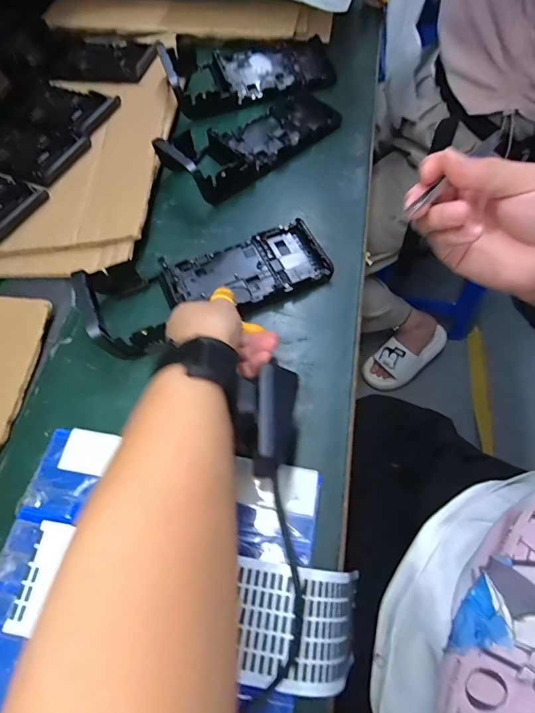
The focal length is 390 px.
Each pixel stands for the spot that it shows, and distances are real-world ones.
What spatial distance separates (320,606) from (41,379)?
0.279 m

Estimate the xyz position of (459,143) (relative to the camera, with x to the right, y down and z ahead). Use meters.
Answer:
(0.333, -0.370, 0.682)

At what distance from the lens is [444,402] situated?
1124 millimetres

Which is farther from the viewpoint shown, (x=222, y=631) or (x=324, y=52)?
(x=324, y=52)

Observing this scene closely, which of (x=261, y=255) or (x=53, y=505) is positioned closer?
(x=53, y=505)

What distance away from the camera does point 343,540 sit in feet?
0.917

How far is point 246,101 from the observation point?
49.6cm

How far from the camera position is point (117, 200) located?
40.0 cm

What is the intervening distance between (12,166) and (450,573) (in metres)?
0.596

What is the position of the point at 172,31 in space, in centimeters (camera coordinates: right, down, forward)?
(-13.4, -45.7, 55.4)

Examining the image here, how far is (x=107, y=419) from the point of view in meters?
0.316

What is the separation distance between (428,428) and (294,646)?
11.84 inches

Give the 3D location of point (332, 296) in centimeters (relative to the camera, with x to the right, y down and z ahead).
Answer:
(6.1, -5.6, 36.9)

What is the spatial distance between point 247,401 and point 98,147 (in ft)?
1.233

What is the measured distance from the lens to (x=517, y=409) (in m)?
1.042

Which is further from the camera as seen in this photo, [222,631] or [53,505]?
[53,505]

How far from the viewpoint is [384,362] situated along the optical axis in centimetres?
106.3

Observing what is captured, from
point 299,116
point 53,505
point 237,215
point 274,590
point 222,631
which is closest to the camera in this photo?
point 222,631

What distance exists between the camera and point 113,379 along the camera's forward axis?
0.333 m

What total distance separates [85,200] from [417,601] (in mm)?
480

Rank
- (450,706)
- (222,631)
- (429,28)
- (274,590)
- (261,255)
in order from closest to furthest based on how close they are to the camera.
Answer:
(222,631), (450,706), (274,590), (261,255), (429,28)

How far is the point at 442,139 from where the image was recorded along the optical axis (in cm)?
65.9

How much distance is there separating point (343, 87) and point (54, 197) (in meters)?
0.387
